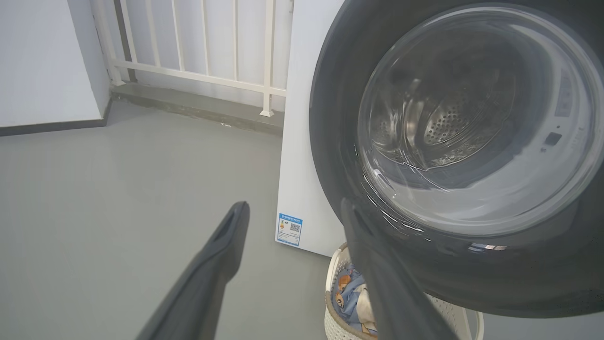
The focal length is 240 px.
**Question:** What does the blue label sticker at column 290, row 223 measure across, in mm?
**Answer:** approx. 66 mm

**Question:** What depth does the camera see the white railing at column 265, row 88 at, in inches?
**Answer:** approx. 49.5 in

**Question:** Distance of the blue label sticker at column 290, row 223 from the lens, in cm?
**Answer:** approx. 63.7 cm

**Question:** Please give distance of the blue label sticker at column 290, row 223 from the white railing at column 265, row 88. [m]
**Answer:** approx. 0.852 m

